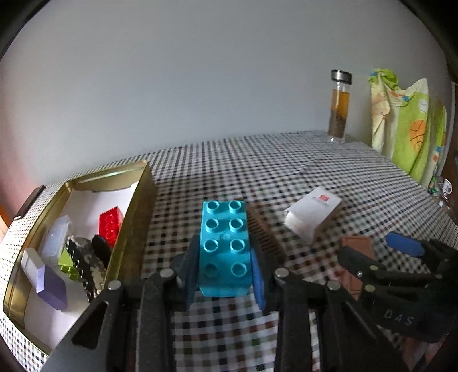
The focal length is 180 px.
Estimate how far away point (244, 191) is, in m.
0.252
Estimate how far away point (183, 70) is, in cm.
31.7
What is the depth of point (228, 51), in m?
0.305
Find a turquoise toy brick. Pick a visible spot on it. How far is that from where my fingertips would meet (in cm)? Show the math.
Where the fingertips would meet: pixel (223, 240), depth: about 13.1 cm
Turquoise toy brick: pixel (225, 260), depth: about 9.5 cm
Forward = object depth - fingertip depth = 9.5 - 13.1 = -3.6 cm
Right of the fingertips: about 0.1 cm
Down from the fingertips: about 0.2 cm
Straight-line distance = sqrt(forward^2 + right^2 + down^2) = sqrt((-3.6)^2 + 0.1^2 + 0.2^2) = 3.6 cm
